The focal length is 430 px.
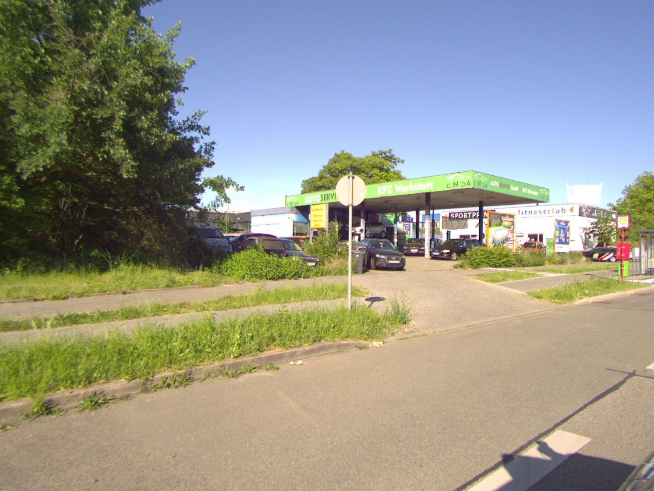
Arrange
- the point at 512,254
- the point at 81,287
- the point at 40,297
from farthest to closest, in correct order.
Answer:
1. the point at 512,254
2. the point at 81,287
3. the point at 40,297

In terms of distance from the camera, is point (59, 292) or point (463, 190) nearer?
point (59, 292)

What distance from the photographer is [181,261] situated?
1974 cm

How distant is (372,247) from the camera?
2386 cm

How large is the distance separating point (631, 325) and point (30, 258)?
14852mm

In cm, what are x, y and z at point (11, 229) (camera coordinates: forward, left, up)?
(1283, 964, 47)

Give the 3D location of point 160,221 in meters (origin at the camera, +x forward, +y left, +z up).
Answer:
(18.38, 7.17, 0.99)

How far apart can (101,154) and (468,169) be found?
75.5ft

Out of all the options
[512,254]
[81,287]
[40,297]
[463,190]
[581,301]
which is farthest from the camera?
[463,190]

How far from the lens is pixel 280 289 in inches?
467

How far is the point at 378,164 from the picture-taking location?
202 feet

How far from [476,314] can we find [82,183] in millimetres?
18123

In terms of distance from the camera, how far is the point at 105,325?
23.7ft

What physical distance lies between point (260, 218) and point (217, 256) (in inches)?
1092

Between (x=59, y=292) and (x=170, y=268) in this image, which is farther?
(x=170, y=268)

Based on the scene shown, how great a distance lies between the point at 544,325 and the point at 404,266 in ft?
47.7

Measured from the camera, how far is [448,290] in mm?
14751

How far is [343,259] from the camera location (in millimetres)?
20620

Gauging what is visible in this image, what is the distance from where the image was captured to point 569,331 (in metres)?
8.46

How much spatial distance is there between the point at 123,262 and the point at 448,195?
91.6 ft

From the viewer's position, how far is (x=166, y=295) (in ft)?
35.6

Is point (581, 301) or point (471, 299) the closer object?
point (471, 299)

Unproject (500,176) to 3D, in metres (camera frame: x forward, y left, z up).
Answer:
(30.68, -11.97, 4.60)
